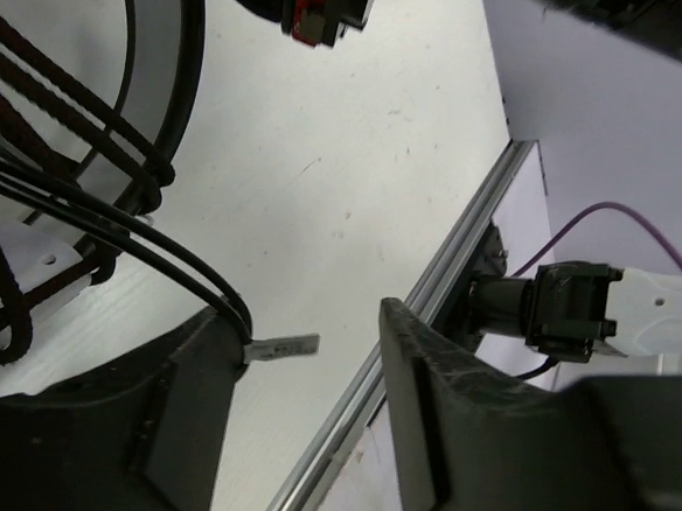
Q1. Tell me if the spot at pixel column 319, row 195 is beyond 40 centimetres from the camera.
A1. No

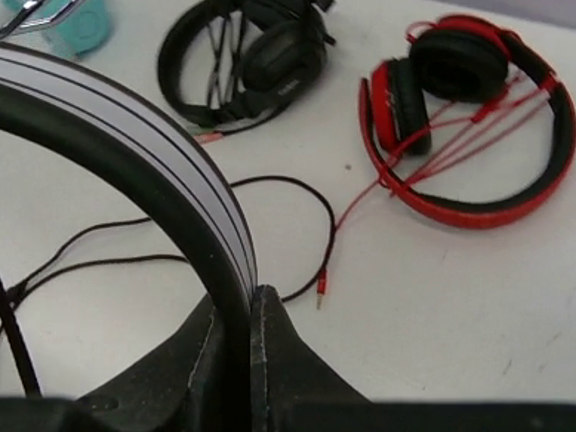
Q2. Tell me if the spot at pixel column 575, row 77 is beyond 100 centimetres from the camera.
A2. No

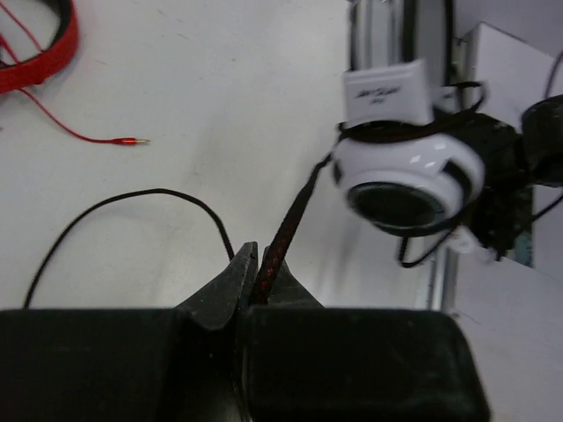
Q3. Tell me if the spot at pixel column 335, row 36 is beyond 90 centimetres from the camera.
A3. No

